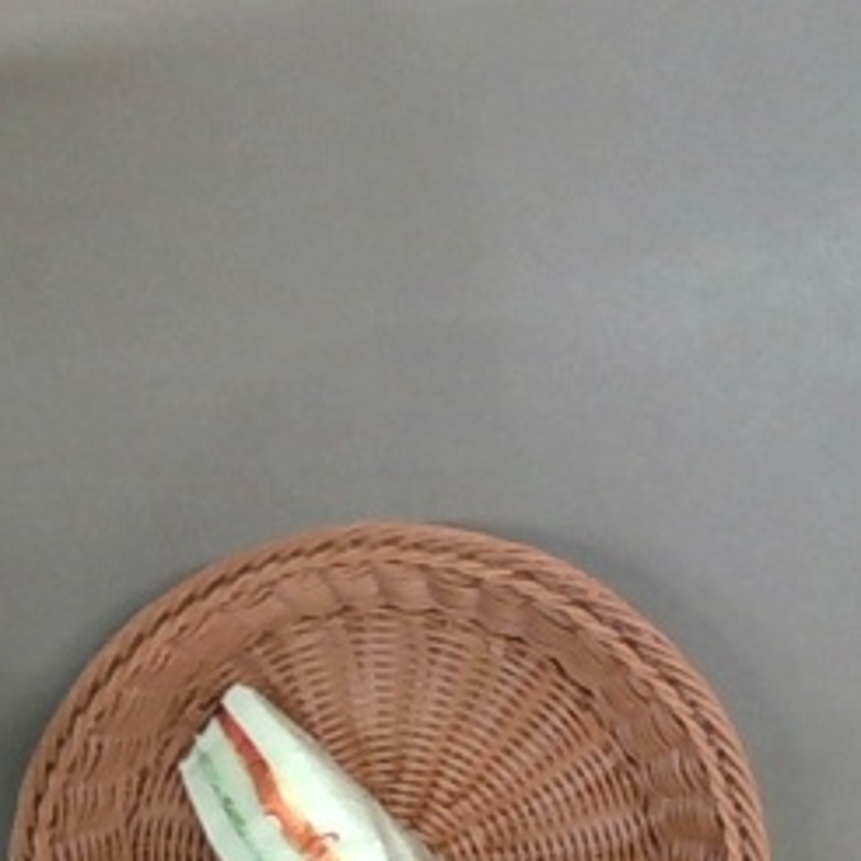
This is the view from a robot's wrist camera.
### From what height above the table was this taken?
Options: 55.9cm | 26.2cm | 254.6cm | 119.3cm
55.9cm

